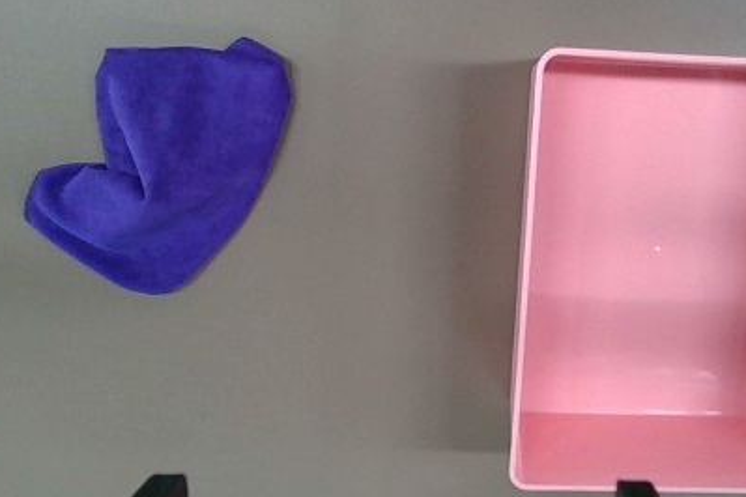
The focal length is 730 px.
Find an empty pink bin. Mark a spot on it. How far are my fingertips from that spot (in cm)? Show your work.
Where the fingertips would meet: at (409, 494), depth ≈ 16.4 cm
Empty pink bin: at (698, 266), depth ≈ 59.4 cm
Ahead = object depth - fingertip depth = 59.4 - 16.4 = 43.0 cm
Right of the fingertips ≈ 20.9 cm
Down from the fingertips ≈ -3.1 cm
Total distance = sqrt(ahead^2 + right^2 + down^2) = sqrt(43.0^2 + 20.9^2 + (-3.1)^2) = 47.9 cm
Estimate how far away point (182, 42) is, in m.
0.546
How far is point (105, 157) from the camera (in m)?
0.554
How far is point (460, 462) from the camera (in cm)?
64.3
